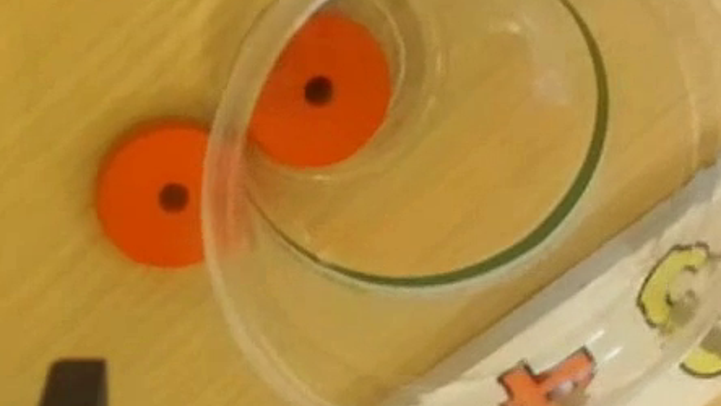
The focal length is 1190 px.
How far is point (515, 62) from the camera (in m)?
0.297
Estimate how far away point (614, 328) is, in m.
0.314
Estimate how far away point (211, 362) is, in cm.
31.2
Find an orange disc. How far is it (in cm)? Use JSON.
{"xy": [146, 194], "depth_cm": 28.1}
